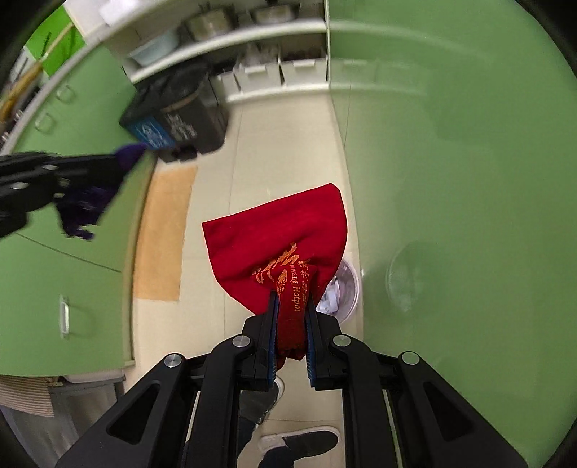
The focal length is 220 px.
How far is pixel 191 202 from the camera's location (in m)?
0.855

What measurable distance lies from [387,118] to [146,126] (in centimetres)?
88.1

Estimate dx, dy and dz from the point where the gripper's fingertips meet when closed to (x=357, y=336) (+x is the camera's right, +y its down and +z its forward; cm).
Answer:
(20.7, 24.8, 49.6)

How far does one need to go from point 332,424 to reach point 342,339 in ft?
2.498

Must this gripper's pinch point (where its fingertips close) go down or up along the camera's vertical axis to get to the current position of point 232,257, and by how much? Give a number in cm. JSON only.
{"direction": "up", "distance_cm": 2.9}

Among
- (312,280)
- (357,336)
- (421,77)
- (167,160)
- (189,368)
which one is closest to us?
(189,368)

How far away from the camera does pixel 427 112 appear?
167 millimetres

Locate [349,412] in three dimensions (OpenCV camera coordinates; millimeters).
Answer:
(16, 46, 47)

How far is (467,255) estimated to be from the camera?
0.143m

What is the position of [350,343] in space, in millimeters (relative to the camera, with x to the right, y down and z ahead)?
(21, 35, 72)

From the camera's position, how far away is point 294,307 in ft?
0.319

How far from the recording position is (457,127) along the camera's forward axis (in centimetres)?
12.5

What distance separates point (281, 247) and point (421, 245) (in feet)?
0.663

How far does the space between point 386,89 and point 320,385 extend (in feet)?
1.220

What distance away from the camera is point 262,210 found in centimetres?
12.8

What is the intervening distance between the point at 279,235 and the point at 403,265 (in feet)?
0.833

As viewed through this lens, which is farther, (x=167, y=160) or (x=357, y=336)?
(x=167, y=160)

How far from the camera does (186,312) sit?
0.729 meters

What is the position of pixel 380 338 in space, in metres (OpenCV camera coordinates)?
(0.198, 0.206, 0.430)

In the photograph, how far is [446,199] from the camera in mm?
170

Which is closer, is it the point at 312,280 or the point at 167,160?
the point at 312,280

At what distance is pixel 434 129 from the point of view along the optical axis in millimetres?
164

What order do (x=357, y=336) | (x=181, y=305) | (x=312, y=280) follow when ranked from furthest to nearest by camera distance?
(x=181, y=305) > (x=357, y=336) > (x=312, y=280)

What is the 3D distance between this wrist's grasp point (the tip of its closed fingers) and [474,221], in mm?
154

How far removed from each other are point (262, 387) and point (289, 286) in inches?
2.07

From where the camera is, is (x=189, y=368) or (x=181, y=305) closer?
(x=189, y=368)

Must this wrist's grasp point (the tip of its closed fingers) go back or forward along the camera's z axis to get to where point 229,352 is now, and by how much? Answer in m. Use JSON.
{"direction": "back", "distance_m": 0.061}
